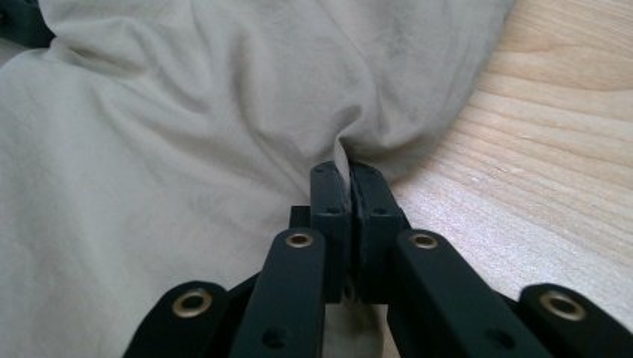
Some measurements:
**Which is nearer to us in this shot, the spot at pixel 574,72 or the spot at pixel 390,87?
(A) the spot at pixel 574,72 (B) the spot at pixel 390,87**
(B) the spot at pixel 390,87

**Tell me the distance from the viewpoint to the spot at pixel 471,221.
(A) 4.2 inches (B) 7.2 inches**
(A) 4.2 inches

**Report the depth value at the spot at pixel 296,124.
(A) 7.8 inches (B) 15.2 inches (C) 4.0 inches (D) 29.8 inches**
(C) 4.0 inches

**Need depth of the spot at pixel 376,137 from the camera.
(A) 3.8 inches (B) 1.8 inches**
(A) 3.8 inches

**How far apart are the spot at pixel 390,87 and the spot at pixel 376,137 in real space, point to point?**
0.8 inches.

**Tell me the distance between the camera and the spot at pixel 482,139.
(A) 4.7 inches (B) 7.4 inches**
(A) 4.7 inches

